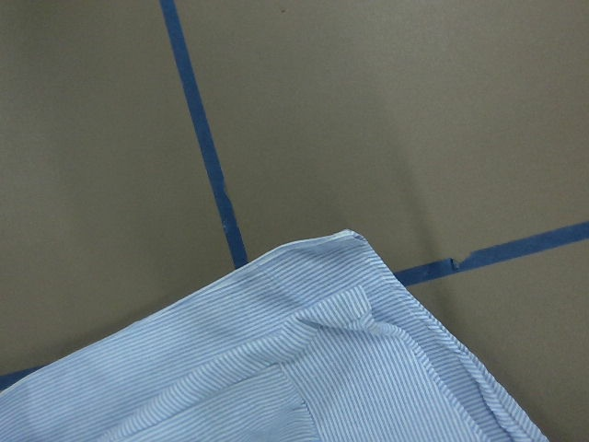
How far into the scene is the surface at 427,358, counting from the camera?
The depth is 9.4 in.
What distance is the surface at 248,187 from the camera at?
10.8 in from the camera.
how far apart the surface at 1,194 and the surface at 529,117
It's about 13.9 in.
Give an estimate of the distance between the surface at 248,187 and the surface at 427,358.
Roughly 5.8 in.
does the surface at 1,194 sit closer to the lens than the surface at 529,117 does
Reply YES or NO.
NO.
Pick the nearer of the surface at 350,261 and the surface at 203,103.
That's the surface at 350,261.
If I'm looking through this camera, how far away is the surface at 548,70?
About 9.7 in.
